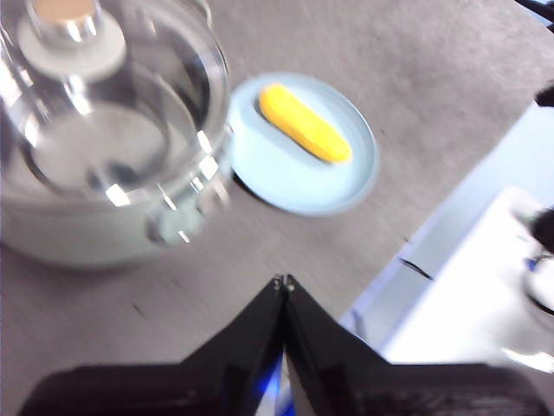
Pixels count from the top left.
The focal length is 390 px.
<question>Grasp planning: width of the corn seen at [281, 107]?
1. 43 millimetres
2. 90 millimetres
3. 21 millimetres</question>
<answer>1.</answer>
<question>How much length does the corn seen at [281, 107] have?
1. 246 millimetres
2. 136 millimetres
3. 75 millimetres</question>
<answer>2.</answer>
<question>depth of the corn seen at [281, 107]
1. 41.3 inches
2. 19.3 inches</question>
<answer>2.</answer>
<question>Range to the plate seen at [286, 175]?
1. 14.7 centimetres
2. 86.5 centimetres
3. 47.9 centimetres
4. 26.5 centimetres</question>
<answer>3.</answer>
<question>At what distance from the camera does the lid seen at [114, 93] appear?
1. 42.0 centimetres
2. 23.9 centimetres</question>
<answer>1.</answer>
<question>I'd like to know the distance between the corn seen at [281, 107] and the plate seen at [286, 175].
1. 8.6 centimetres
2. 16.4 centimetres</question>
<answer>1.</answer>
